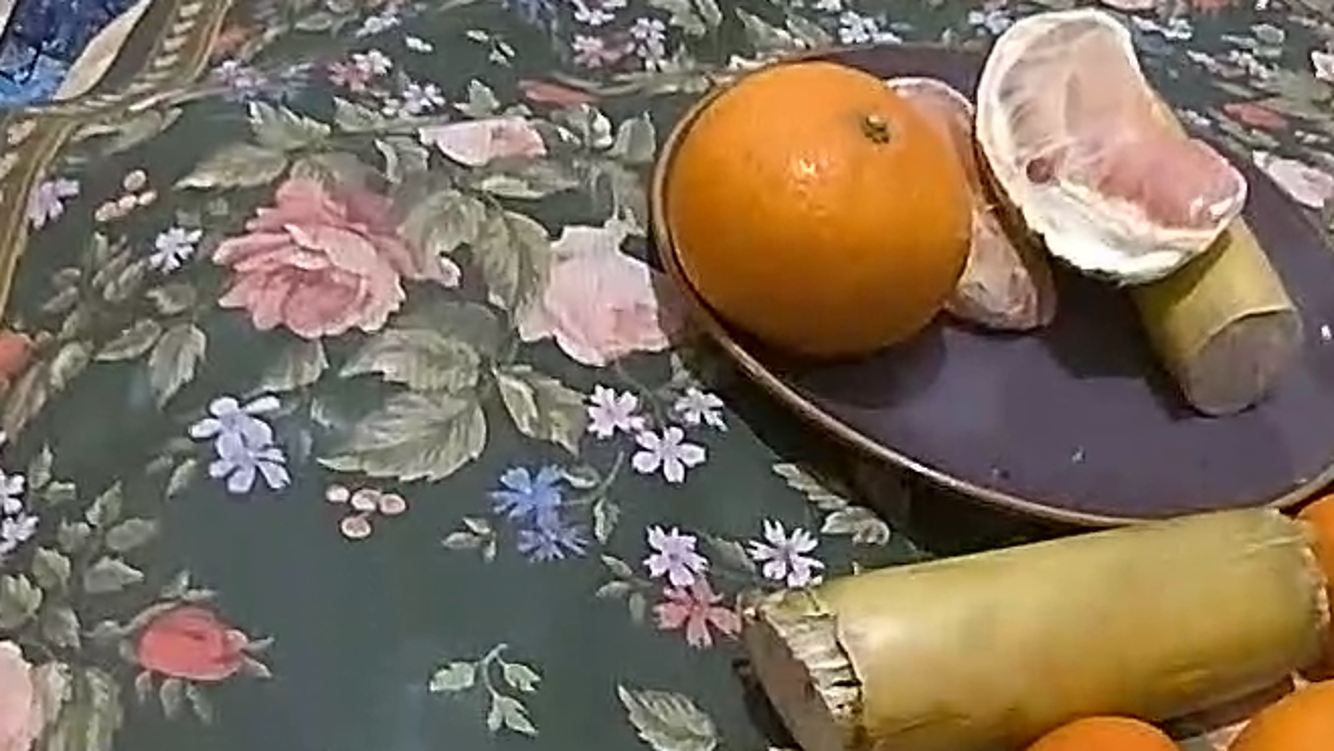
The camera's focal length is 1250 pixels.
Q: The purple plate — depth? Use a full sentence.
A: The purple plate has a depth from the camera of 285 mm.
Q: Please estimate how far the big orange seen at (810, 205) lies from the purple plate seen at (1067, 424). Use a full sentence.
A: A string stretched from the big orange seen at (810, 205) to the purple plate seen at (1067, 424) would measure 85 mm.
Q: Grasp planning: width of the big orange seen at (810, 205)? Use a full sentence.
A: The real width of the big orange seen at (810, 205) is roughly 66 mm.
